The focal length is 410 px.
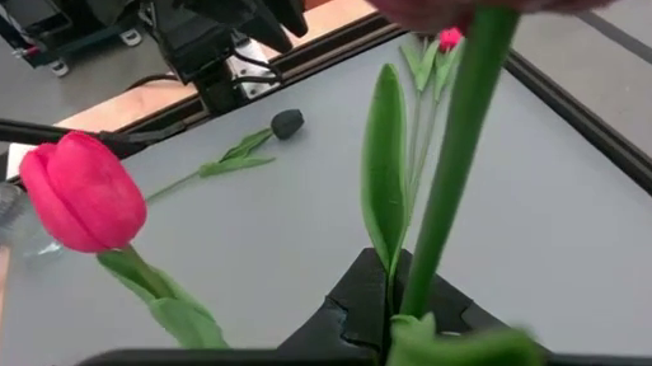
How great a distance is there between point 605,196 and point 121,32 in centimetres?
271.8

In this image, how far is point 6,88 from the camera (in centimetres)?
247.2

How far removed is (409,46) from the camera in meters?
0.597

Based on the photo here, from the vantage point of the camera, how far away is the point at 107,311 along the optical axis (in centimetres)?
47.3

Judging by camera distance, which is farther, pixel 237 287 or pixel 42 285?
pixel 42 285

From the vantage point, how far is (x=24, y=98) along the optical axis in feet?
7.776

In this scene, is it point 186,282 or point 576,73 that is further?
point 576,73

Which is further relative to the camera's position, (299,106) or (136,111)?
(136,111)

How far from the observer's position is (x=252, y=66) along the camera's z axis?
63.7cm

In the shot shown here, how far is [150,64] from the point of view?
229.8cm

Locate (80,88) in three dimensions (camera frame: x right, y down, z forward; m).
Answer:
(-1.330, -0.514, 2.311)

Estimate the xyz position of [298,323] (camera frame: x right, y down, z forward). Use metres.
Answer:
(-0.028, 0.142, 0.415)

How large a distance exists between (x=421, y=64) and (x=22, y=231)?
0.549m

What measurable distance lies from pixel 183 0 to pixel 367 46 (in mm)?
389

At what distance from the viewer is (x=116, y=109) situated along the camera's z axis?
0.688 m

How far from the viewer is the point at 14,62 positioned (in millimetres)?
2615

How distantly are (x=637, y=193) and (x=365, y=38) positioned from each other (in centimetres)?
41.8

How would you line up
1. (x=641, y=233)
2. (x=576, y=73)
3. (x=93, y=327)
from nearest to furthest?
(x=641, y=233) < (x=93, y=327) < (x=576, y=73)

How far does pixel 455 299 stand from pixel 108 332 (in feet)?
1.597

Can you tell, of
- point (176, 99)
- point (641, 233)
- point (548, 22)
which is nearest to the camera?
point (641, 233)

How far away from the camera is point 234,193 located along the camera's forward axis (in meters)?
0.530

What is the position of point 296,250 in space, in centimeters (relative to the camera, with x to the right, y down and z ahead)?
(-3.2, 7.6, 46.3)

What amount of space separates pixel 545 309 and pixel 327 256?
22.2 cm
